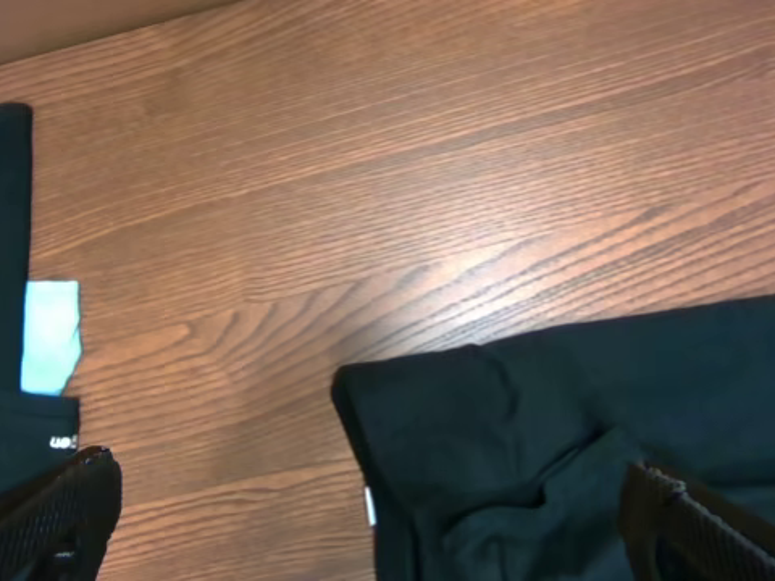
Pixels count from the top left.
### which closer to fingertip, the small white label near x=368, y=502 or the dark cloth near x=728, y=389
The small white label.

